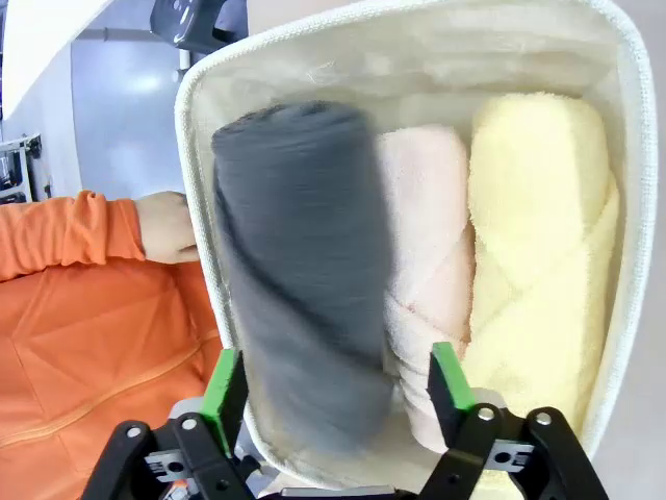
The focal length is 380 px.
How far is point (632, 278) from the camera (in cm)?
10.4
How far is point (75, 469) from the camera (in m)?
0.359
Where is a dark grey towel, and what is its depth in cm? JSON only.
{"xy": [302, 210], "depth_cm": 18.7}
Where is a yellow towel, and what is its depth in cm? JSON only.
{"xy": [544, 197], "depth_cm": 14.8}
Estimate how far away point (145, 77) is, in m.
1.562
